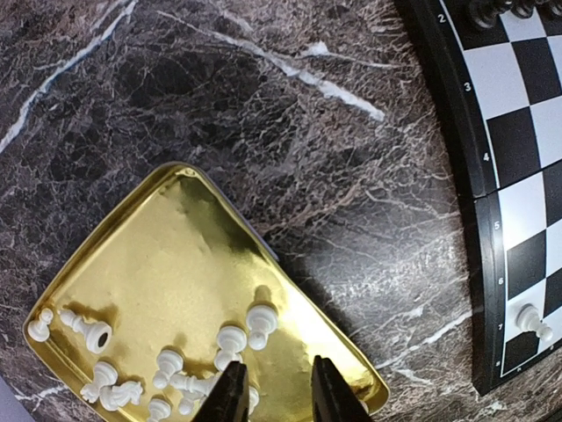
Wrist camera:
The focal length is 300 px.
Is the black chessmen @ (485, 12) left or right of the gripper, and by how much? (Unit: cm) 8.8 centimetres right
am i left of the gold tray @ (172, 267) nope
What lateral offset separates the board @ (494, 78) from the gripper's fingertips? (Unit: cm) 9.6 centimetres right
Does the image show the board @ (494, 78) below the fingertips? nope
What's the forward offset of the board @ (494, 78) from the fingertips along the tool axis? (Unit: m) 0.054 metres
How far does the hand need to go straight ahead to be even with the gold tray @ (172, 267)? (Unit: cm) 5.5 centimetres
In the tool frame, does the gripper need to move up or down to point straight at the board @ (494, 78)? up
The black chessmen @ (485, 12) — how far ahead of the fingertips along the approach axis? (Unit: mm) 52 millimetres
